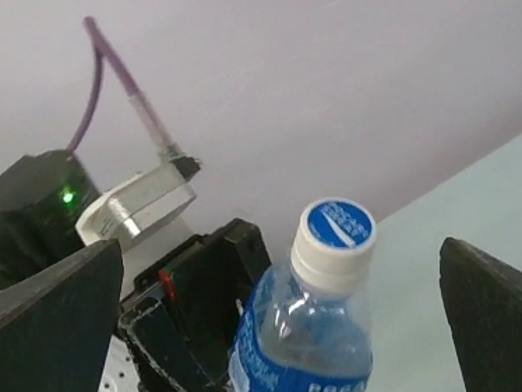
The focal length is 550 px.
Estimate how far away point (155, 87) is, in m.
0.783
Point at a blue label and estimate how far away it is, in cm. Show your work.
Location: (341, 223)
Endpoints: (307, 223), (371, 223)
Size in the image = 371 - 307 = 64 px
Actual size ~ 2.5 cm
Distance = focal length * actual size / size in the image = 550 * 2.5 / 64 = 21.5 cm
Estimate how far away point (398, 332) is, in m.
0.695
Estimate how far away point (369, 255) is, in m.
0.212
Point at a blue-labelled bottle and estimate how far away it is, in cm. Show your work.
Location: (300, 363)
Endpoints: (244, 310), (371, 361)
Size in the image = sqrt((371 - 244)**2 + (361 - 310)**2) = 137 px
Actual size ~ 6.1 cm
Distance = focal length * actual size / size in the image = 550 * 6.1 / 137 = 24.5 cm
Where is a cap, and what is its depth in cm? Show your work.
Location: (331, 251)
Endpoints: (322, 290), (344, 200)
Size in the image = sqrt((344 - 322)**2 + (290 - 200)**2) = 93 px
Actual size ~ 3.6 cm
Distance = focal length * actual size / size in the image = 550 * 3.6 / 93 = 21.3 cm
